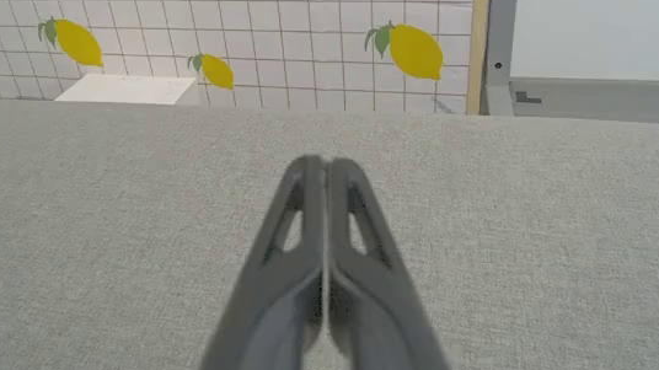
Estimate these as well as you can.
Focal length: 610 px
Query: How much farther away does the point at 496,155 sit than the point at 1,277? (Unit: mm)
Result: 80
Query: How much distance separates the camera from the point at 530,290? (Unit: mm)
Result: 297
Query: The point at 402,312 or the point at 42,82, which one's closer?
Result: point at 402,312
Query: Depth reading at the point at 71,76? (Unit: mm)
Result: 1106
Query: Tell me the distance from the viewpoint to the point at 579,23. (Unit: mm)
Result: 1026
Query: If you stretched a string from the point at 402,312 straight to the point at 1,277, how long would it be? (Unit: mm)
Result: 303
